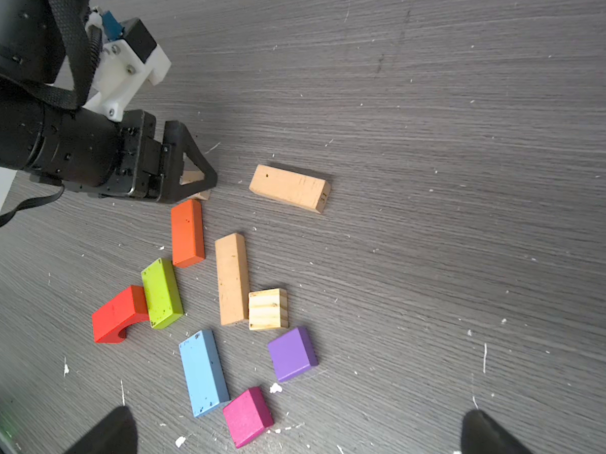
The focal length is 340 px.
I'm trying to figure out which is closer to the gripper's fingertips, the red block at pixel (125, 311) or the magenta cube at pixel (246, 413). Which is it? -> the magenta cube
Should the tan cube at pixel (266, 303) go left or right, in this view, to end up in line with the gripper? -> right
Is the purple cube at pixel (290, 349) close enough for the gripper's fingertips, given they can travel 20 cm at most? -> yes
